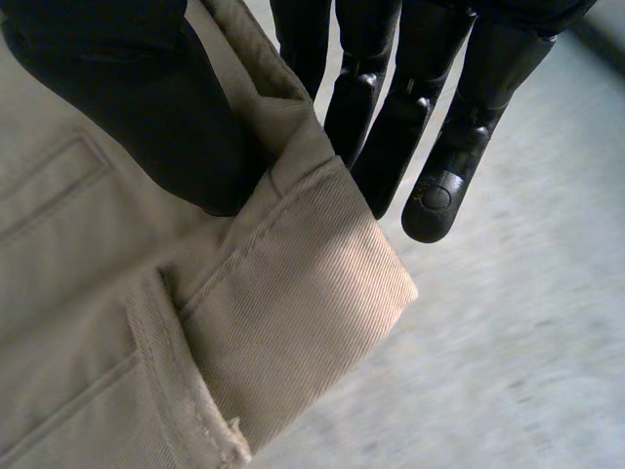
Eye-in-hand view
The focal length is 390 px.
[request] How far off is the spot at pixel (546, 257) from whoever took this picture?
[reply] 69.9 cm
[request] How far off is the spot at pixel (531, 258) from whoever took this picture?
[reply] 69.7 cm
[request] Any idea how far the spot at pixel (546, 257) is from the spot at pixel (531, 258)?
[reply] 2.9 cm
